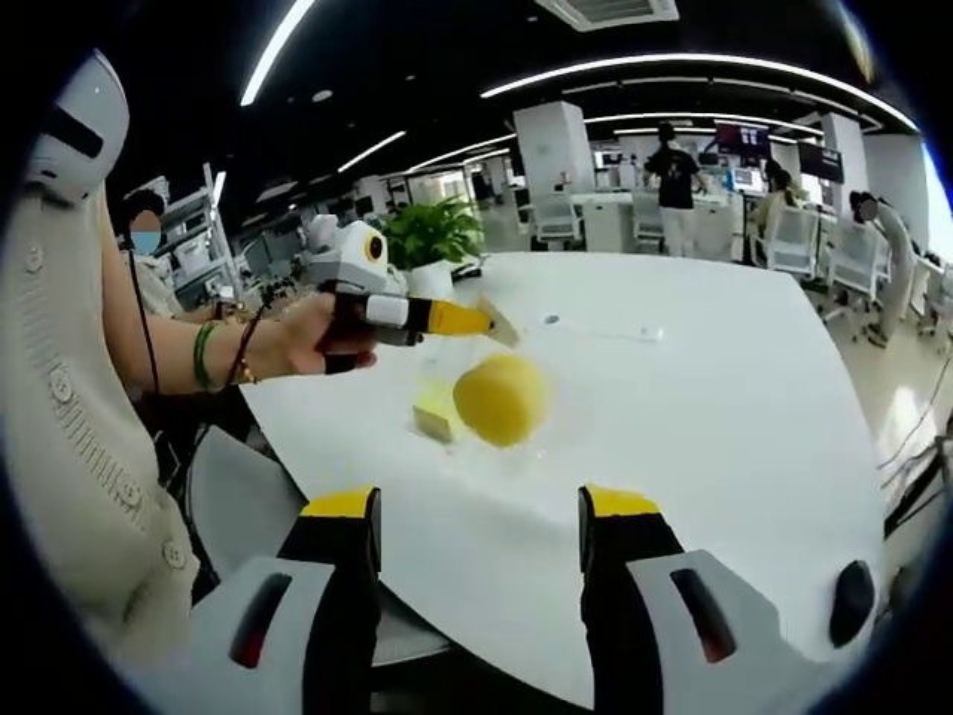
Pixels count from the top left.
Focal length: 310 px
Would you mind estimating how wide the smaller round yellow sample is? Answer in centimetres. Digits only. 7.4
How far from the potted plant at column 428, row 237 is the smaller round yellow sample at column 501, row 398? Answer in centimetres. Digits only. 76.2
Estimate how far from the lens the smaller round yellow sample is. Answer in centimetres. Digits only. 24.1
